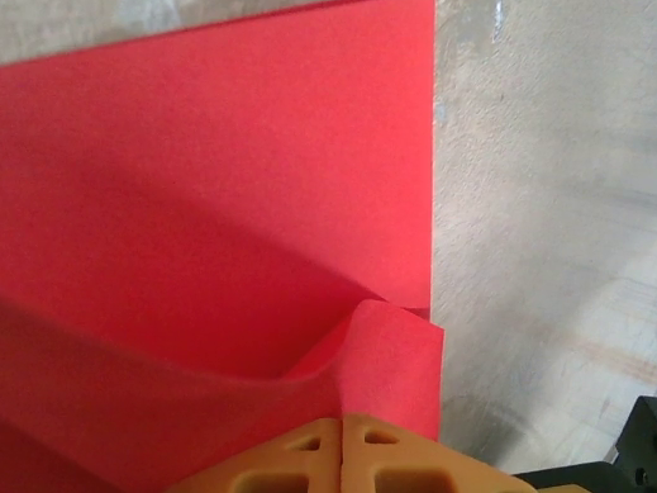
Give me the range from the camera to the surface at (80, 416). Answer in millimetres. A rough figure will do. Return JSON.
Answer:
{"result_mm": 58}
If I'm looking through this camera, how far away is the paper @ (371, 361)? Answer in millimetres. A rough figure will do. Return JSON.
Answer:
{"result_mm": 93}
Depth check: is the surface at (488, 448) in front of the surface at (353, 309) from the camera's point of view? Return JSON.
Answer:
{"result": false}
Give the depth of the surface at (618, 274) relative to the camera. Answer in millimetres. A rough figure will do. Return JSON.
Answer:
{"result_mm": 236}
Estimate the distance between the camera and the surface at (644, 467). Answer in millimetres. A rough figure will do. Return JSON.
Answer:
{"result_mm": 142}
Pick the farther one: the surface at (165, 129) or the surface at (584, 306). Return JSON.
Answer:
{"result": "surface at (584, 306)"}
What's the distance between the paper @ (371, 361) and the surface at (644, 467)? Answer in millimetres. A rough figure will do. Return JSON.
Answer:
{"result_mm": 108}
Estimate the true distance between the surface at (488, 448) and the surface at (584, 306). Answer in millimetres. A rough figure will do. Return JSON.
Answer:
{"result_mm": 79}
